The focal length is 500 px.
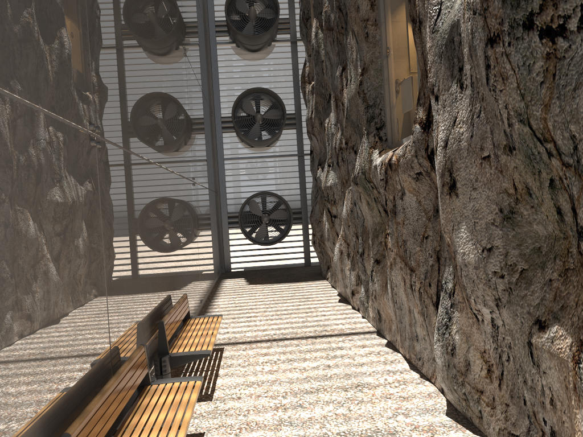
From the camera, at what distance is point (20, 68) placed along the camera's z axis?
2.62 meters

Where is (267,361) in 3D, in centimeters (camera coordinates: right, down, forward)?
(-29, 178, 629)

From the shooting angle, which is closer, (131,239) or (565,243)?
(565,243)

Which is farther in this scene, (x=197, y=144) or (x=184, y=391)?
(x=197, y=144)

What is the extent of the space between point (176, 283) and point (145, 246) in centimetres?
189

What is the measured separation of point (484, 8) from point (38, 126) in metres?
2.75

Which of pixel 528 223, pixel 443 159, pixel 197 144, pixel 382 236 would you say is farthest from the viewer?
pixel 197 144

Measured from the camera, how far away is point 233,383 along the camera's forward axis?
5557 millimetres

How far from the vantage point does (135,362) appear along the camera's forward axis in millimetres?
4004

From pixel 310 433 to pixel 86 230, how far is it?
2.43m

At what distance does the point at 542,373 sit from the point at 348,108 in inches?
226

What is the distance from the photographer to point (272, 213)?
605 inches

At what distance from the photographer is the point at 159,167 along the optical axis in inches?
249

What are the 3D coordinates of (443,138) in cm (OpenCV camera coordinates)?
(124, -65, 411)

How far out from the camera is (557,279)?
310 centimetres

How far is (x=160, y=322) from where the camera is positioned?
527 cm

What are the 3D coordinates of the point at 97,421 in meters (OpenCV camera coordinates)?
(-1.16, 1.21, 3.01)

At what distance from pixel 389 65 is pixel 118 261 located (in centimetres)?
427

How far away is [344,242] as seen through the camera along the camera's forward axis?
9.59 metres

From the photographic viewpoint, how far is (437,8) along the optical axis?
4.38m

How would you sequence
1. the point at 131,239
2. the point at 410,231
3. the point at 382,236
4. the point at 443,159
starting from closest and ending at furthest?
the point at 443,159 < the point at 131,239 < the point at 410,231 < the point at 382,236

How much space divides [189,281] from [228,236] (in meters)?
7.66
